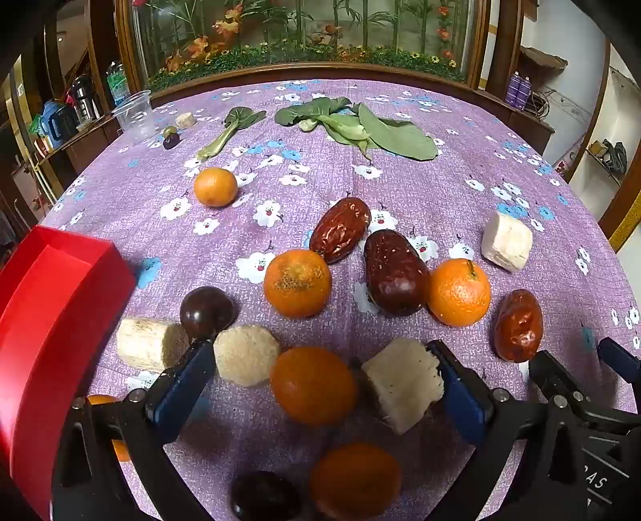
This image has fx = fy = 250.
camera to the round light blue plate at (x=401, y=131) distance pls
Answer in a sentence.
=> This image doesn't seem to have a round light blue plate in it.
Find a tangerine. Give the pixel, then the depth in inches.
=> (x=313, y=385), 3.0 inches
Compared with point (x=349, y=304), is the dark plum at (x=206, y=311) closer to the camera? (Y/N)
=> Y
